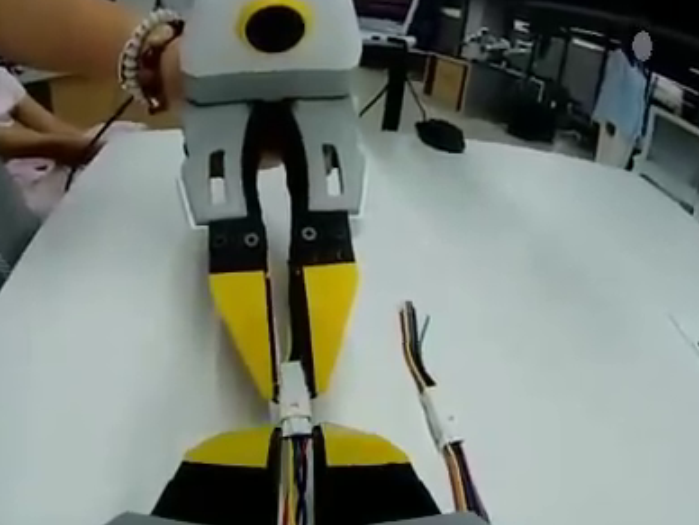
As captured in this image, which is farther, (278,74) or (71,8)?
(71,8)

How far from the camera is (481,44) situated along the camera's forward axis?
14.530 feet

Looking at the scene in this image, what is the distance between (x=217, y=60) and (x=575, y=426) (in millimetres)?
256

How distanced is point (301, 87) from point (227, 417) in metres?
0.15

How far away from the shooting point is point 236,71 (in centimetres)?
13.5

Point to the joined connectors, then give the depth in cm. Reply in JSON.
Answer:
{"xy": [292, 408], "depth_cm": 12.6}

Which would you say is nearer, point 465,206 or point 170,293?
point 170,293

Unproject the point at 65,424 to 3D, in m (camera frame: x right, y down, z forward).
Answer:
(-0.128, 0.078, 0.129)

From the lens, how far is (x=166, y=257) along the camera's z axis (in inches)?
9.59

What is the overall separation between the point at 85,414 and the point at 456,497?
17.4 cm

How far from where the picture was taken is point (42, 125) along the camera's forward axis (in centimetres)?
64.6

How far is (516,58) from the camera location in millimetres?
4254

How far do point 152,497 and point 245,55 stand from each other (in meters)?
0.18

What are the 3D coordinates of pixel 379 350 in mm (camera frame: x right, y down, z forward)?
(17, 49, 208)

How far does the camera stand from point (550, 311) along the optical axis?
26.1 centimetres

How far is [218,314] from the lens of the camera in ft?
0.69

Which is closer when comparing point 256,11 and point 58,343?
point 256,11

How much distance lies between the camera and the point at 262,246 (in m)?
0.14

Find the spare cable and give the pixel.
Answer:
[438, 426]
